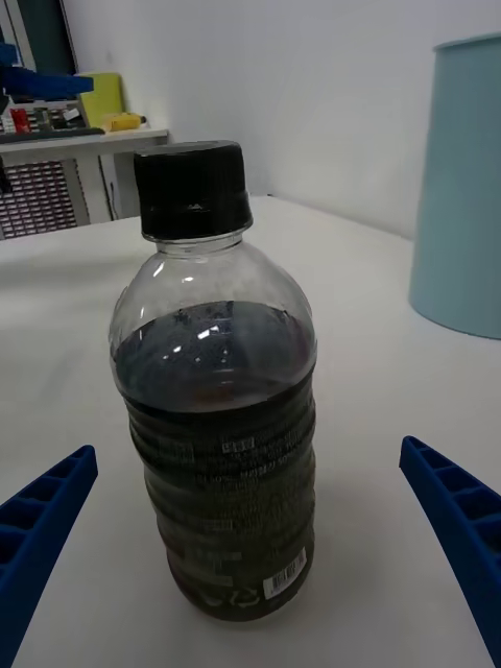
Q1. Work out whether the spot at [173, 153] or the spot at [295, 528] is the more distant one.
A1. spot at [295, 528]

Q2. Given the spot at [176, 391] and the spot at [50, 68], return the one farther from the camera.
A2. spot at [50, 68]

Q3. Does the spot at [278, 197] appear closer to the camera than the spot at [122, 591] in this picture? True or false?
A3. False.

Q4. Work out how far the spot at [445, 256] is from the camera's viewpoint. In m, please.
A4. 0.353

